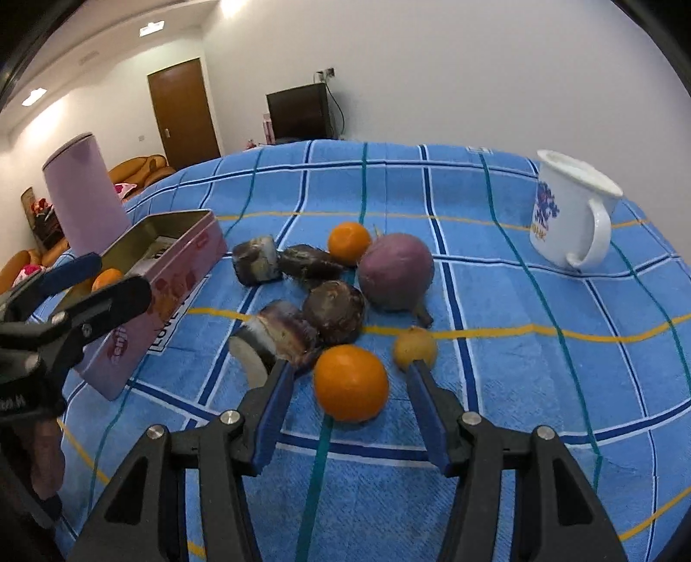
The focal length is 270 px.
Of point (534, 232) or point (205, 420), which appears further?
point (534, 232)

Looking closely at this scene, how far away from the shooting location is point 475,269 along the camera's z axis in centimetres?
20.1

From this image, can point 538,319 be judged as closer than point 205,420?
No

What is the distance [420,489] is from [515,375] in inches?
3.27

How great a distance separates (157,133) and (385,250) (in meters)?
4.563

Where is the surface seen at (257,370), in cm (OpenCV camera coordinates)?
(-4.8, 3.8, 13.1)

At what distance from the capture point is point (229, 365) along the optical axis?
0.154 metres

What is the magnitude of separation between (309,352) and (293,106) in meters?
2.030

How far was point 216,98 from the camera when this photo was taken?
273.5 centimetres

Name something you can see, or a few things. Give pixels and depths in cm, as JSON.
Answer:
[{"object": "purple round root", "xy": [395, 272], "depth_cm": 14.8}, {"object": "small yellow fruit", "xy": [415, 344], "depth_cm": 13.6}]

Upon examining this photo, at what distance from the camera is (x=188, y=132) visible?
2.988 m

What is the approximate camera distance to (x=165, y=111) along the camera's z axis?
251.2cm

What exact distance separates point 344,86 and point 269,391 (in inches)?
71.79

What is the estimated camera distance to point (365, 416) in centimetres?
11.4

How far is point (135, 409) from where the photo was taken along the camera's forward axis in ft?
0.421

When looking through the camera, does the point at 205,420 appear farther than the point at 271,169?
No

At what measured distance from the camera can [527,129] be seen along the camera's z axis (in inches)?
28.95

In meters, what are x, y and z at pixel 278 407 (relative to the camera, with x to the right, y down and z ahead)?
(-0.026, 0.040, 0.089)
